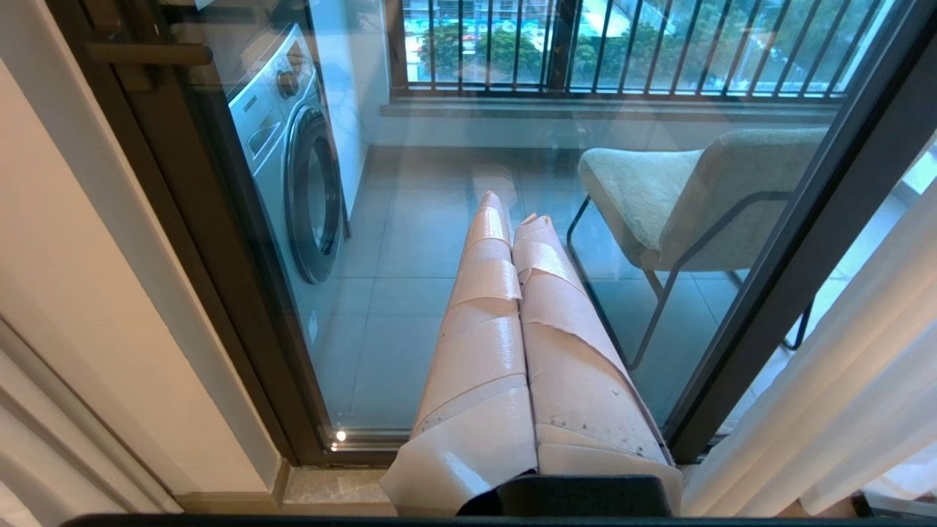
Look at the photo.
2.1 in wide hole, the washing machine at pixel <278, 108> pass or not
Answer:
no
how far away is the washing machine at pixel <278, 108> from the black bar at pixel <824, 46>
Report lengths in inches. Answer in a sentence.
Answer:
A string stretched from the black bar at pixel <824, 46> to the washing machine at pixel <278, 108> would measure 25.6 in.
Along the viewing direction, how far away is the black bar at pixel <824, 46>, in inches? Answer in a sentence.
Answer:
The estimated depth of the black bar at pixel <824, 46> from the camera is 21.3 in.
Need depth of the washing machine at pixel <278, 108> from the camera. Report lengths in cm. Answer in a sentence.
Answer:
From the lens, the washing machine at pixel <278, 108> is about 58.5 cm away.
